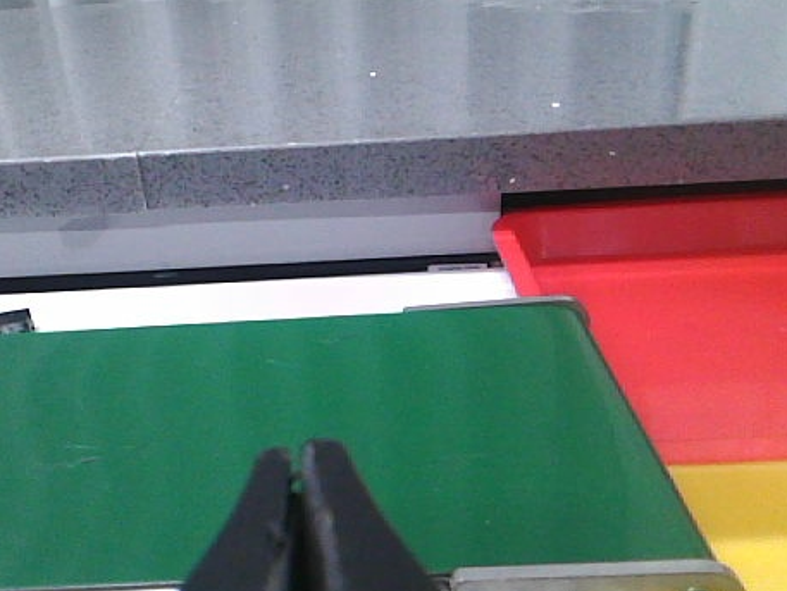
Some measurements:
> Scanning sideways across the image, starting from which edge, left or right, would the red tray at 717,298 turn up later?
Left
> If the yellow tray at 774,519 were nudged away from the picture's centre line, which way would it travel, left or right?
Right
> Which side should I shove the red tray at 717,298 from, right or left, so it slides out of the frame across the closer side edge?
Left
